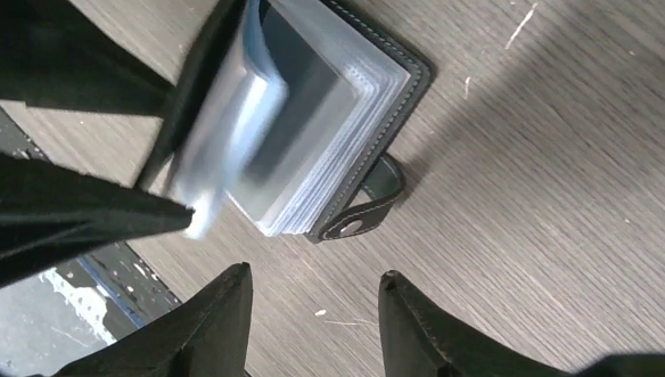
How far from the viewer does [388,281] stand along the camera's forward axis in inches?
5.14

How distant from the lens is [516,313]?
0.203 m

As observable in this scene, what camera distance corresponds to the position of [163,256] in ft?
1.056

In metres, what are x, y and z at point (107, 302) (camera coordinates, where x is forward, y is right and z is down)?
(0.378, -0.177, 0.090)

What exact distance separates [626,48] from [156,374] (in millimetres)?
157

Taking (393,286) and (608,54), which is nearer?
(393,286)

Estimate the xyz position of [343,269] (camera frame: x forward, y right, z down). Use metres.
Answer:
(0.244, 0.005, 0.041)

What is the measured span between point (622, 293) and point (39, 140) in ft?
1.191

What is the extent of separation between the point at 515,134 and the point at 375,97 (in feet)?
0.170

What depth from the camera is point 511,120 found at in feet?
0.579

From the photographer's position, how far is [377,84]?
182 mm

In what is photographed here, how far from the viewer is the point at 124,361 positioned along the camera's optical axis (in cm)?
7.6

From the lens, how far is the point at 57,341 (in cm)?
46.4

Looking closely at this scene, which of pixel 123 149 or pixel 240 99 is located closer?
pixel 240 99

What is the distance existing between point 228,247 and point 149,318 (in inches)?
5.05

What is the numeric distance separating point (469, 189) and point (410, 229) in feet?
0.110

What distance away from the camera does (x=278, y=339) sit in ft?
0.961

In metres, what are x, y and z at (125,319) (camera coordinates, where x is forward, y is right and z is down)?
(0.374, -0.161, 0.102)

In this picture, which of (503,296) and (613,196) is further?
(503,296)

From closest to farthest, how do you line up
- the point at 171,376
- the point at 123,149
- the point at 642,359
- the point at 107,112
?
the point at 642,359, the point at 171,376, the point at 107,112, the point at 123,149

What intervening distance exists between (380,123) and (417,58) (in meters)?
0.027

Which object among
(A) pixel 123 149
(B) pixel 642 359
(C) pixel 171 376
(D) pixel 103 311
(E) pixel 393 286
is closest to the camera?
(B) pixel 642 359

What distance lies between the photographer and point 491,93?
177 mm
